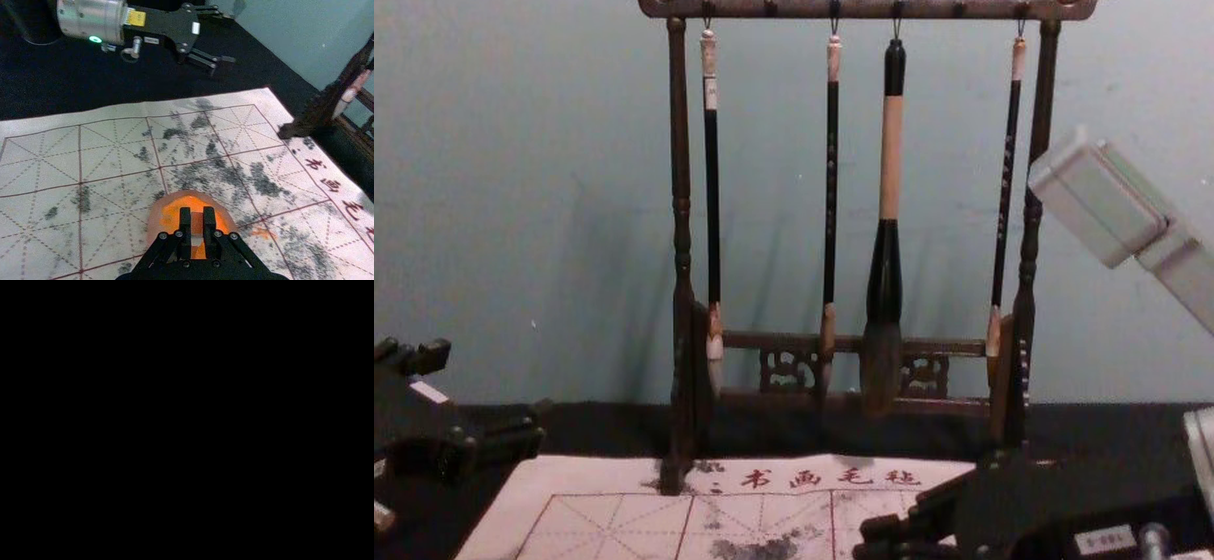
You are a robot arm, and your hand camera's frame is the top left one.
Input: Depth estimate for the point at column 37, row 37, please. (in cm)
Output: About 29.6 centimeters from the camera.
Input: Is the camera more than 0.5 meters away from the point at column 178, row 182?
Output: nope
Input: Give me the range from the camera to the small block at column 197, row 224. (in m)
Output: Looks like 0.151 meters.
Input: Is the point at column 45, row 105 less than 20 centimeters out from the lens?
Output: nope
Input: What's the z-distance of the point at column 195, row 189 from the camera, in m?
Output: That's 0.286 meters.
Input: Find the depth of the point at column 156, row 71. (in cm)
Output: Estimated at 46.2 centimeters.
